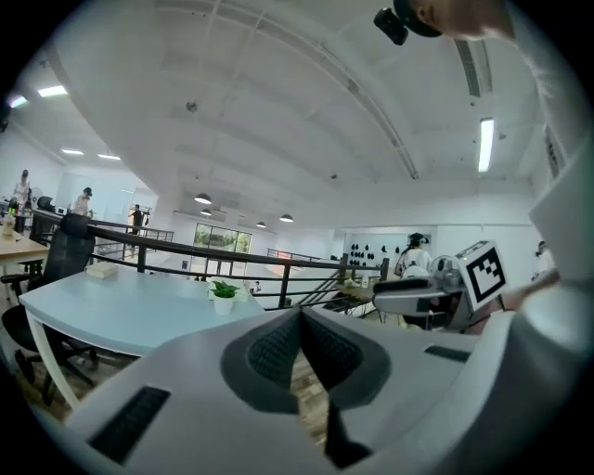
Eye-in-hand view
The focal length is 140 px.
[request] How far would I have to move to get from the spot at <234, 113> to the spot at <397, 301> in a straight line? Give it in m. Leave out the unit.
[reply] 3.63
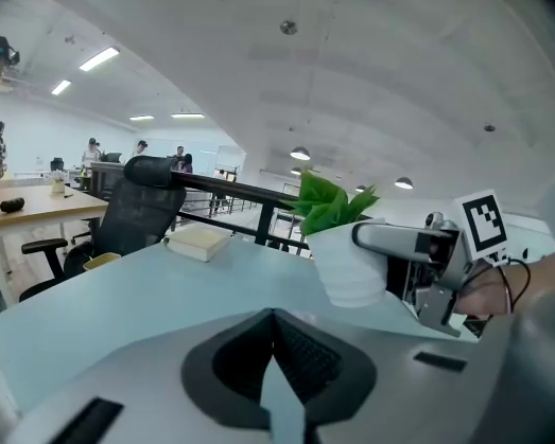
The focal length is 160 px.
[request] How far would I have to move to get from the spot at <344, 267> to the spot at <370, 223> in a straight line? Give it in m. Leave out the unit.
[reply] 0.06
